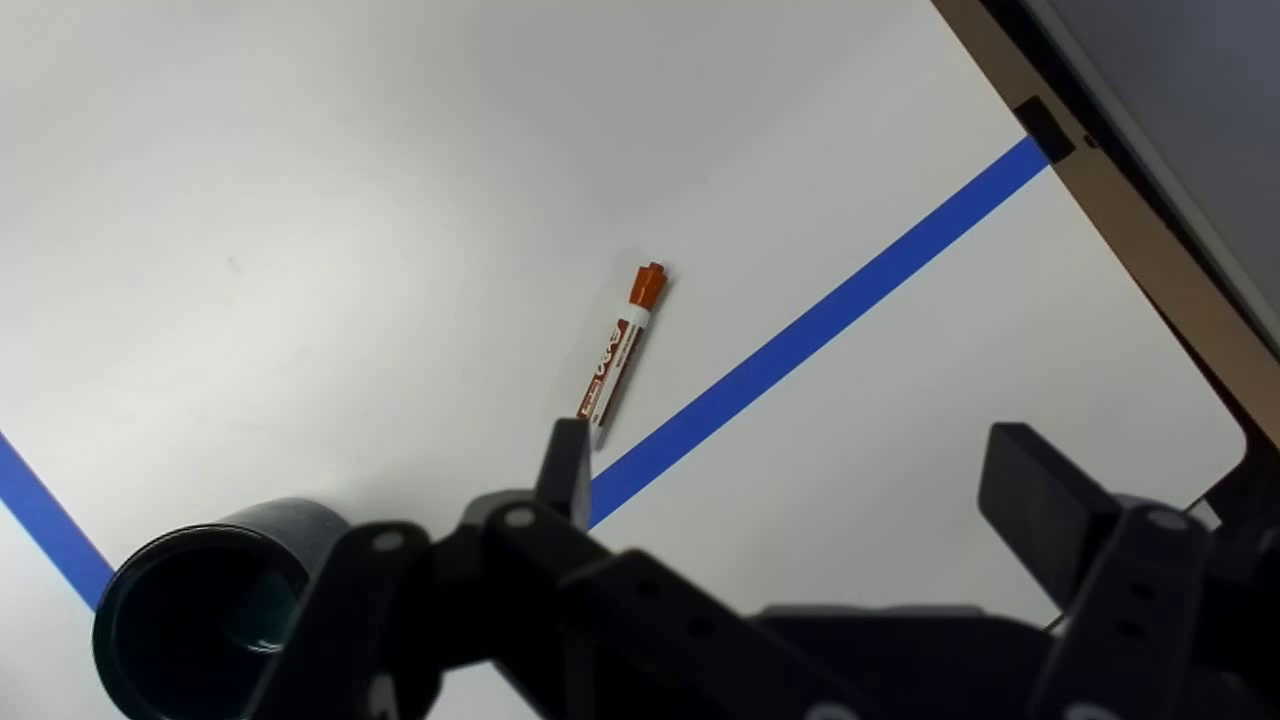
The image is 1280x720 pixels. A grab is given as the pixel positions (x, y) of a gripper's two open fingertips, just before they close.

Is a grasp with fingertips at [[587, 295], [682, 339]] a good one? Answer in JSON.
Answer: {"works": true}

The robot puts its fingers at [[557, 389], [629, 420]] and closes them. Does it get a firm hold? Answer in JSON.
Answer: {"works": false, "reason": "off_balance"}

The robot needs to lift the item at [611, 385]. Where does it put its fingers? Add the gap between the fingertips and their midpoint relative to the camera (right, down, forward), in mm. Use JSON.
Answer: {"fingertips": [[597, 324], [654, 351]], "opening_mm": 39, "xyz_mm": [-11, -15, 450]}

